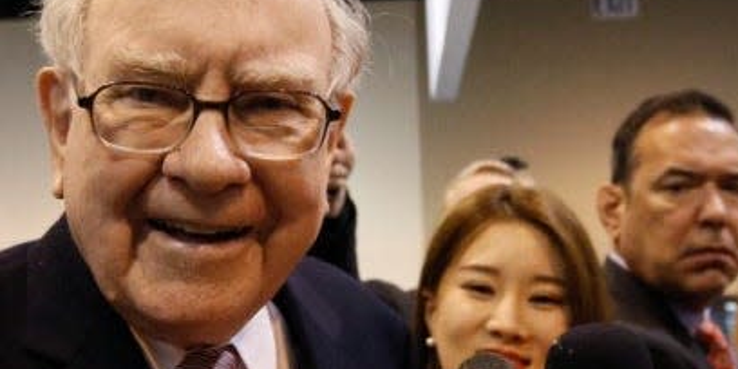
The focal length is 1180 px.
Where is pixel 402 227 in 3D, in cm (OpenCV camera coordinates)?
(19, 25, 696)

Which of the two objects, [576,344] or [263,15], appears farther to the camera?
[576,344]

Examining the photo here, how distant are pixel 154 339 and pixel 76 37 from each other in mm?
345

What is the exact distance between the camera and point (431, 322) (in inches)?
101

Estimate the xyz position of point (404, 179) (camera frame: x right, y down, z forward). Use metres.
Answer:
(0.20, -0.03, 7.01)

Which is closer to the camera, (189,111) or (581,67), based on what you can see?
(189,111)

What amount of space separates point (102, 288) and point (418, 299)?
142cm

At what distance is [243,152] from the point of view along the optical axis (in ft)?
4.02

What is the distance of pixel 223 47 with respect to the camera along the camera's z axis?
1207 mm

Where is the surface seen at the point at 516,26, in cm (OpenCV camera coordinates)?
(86, -93, 722)

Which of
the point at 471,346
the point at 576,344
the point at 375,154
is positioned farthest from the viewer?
the point at 375,154

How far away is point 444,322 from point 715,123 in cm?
122

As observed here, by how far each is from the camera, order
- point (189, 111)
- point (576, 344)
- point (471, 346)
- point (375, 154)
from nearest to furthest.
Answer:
point (189, 111) < point (576, 344) < point (471, 346) < point (375, 154)

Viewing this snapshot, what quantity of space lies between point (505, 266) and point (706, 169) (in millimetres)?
1001

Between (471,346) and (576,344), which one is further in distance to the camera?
(471,346)

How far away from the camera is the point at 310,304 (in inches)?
63.9

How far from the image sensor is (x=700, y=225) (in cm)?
323

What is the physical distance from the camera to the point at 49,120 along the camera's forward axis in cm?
135

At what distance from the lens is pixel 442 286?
257 centimetres

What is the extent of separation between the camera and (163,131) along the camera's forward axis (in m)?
1.21

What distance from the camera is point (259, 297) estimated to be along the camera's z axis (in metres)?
1.28

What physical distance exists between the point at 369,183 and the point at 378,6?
107 cm

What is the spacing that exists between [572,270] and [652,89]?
484 cm
